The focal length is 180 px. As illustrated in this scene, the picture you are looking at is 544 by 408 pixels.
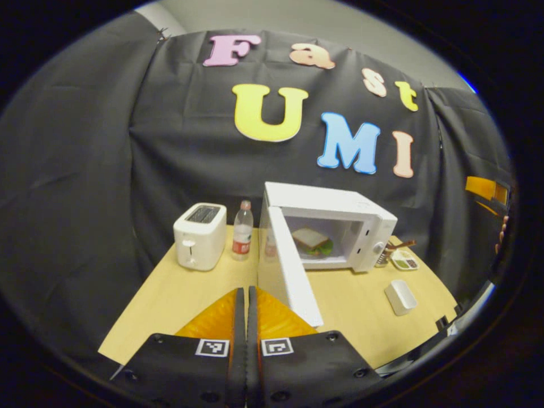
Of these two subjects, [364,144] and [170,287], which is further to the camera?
[364,144]

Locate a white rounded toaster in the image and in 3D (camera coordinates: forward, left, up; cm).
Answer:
[199,235], at (47.0, 20.0, -10.0)

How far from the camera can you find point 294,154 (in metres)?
0.806

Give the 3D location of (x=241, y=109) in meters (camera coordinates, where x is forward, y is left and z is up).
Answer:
(0.700, 0.118, 0.479)

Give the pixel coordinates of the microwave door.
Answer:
(289, 263)

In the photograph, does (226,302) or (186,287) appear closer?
(226,302)

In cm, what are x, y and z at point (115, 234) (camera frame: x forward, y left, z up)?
(56.8, 67.9, -15.4)

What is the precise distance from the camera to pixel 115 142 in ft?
1.623

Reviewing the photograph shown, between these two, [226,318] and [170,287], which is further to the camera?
[170,287]

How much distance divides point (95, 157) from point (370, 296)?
45.10 inches

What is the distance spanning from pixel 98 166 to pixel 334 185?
105.9 centimetres

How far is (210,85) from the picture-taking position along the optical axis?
63.4 cm

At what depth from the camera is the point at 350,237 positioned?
0.630 m

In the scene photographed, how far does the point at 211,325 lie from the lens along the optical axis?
3.08 inches

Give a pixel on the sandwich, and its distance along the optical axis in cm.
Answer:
(311, 241), 68.7 cm

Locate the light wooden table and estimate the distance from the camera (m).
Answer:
(175, 294), 0.395 m

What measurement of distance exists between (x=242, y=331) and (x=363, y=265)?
663 mm

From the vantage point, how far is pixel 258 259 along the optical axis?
64.8cm

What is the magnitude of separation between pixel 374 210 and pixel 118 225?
1.031 meters

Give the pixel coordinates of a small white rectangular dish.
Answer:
[400,296]

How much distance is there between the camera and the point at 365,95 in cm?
72.3

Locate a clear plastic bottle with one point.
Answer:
(242, 229)

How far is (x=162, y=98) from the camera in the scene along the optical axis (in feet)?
1.942
